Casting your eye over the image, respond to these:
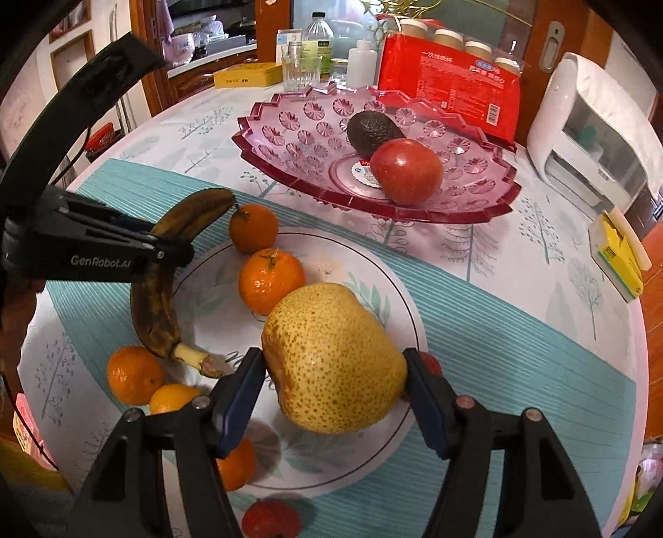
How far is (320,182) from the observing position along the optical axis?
23.4 centimetres

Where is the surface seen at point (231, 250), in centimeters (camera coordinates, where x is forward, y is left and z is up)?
(19.8, 8.4, 2.9)

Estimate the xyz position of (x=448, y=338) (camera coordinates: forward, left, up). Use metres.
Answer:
(0.171, -0.086, -0.040)

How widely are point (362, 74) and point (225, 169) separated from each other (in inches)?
15.42

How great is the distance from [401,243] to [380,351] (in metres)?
0.14

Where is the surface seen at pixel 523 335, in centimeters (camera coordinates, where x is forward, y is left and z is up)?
(17.3, -16.8, -4.5)

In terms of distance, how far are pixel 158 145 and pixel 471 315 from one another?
19.40 inches

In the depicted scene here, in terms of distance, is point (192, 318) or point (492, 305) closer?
point (192, 318)

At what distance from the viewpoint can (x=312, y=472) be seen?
0.400ft

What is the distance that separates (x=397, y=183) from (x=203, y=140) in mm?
303

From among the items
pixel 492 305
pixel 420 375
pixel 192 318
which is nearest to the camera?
pixel 420 375

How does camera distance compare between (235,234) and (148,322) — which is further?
(235,234)

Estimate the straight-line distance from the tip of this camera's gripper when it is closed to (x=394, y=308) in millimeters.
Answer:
71

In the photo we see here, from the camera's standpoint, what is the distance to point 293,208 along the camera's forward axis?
0.23 m

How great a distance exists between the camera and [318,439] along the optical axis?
13.3 centimetres

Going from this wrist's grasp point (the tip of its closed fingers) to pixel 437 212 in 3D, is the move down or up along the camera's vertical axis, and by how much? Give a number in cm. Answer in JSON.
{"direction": "up", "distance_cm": 7.9}

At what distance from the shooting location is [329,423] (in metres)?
0.09

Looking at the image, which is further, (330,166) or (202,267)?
(330,166)

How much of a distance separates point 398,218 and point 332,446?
5.54 inches

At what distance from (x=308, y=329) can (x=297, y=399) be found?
0.089 feet

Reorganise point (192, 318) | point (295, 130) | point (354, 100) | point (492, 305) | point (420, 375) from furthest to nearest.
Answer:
1. point (354, 100)
2. point (295, 130)
3. point (492, 305)
4. point (192, 318)
5. point (420, 375)

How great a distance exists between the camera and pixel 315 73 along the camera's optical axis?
37.6cm

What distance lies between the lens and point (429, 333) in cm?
17.2

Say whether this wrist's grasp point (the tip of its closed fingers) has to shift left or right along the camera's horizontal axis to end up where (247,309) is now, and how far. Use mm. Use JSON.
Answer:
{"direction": "left", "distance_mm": 62}

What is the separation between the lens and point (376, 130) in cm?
23.1

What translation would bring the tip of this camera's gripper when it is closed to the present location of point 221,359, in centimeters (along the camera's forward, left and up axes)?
(2.4, 7.6, -1.3)

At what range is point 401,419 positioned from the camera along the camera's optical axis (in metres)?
0.14
